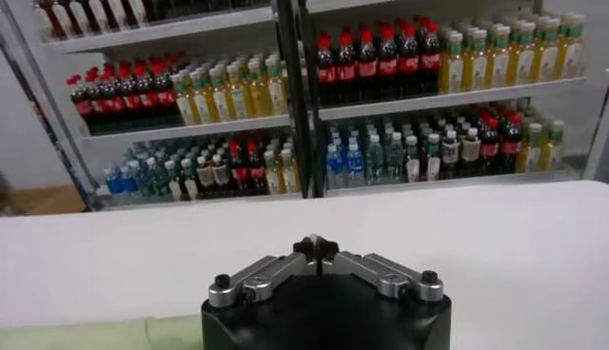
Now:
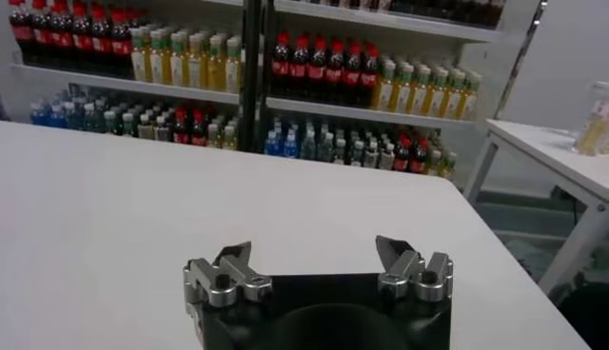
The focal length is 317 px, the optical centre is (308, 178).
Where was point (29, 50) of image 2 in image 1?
[92, 122]
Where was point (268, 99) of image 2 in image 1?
[321, 111]
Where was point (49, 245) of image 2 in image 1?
out of view
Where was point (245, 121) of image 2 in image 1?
[300, 139]
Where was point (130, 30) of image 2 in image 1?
[171, 77]
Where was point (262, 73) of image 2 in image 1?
[308, 83]
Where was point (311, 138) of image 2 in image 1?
[376, 142]
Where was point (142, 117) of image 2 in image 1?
[199, 160]
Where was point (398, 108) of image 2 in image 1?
[474, 85]
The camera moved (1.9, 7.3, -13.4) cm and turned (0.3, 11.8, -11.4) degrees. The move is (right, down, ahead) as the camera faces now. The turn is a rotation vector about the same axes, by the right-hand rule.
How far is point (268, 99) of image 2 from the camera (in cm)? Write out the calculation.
Match in image 1: (321, 111)
Lens distortion: small
With the camera's turn undone = (321, 111) rotated by (-0.3, -11.8, 11.4) degrees = (269, 110)
Shift in y = 110 - 99 = 11 px
Pixels from centre = 110 - 178 = -68 px
Depth = (focal length * move down - pixels from centre * move ahead) / shift = (317 * 7.3 - (-68) * (-13.4)) / 11 = (2314.1 - 911.2) / 11 = 1402.9 / 11 = 127.5 cm
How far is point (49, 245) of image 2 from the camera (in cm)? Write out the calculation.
Match in image 1: out of view, so can't triangulate
Estimated depth ~ 35.0 cm
